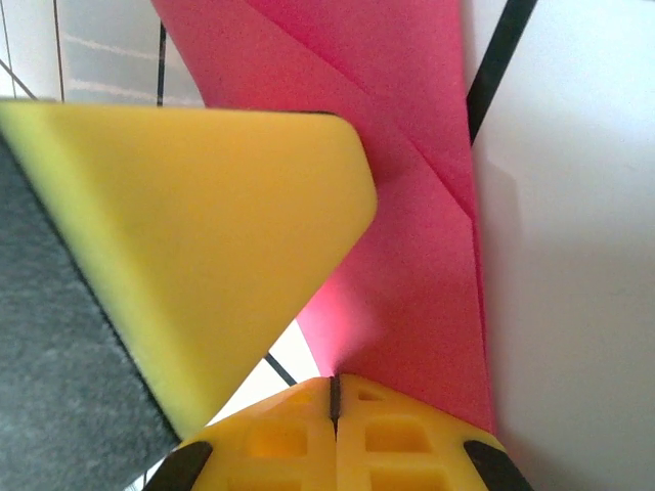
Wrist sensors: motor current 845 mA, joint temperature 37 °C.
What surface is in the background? It is a white surface with black lines.
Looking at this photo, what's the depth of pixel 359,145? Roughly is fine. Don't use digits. seven centimetres
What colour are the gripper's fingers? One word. Orange
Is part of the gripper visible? Yes, its fingers are visible at the bottom edge.
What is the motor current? 845 mA
